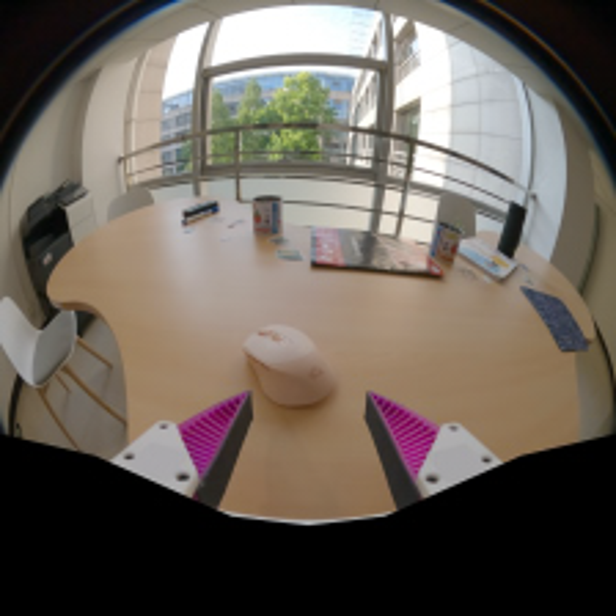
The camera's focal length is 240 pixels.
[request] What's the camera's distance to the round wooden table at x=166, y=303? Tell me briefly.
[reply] About 33.6 centimetres.
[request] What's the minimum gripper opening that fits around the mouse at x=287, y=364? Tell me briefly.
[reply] It's about 6.6 centimetres across.
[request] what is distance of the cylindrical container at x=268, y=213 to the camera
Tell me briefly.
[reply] Roughly 52.3 centimetres.
